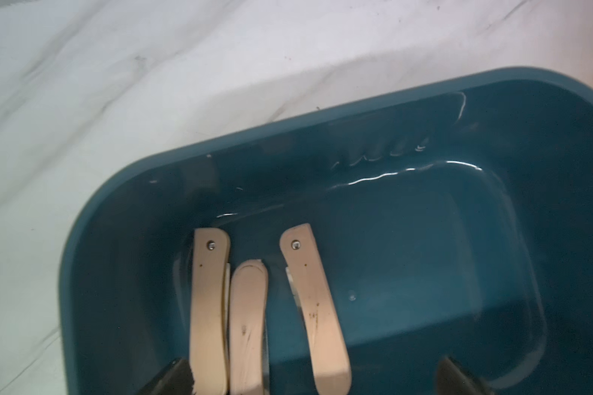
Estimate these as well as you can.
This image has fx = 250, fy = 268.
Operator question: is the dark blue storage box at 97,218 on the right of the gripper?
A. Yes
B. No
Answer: B
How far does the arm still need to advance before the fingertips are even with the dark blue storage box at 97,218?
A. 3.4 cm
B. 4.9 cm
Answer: A
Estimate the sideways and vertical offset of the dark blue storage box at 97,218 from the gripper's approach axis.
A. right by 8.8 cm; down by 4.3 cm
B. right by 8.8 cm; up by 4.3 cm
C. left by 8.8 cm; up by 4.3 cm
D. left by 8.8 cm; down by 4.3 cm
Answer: C
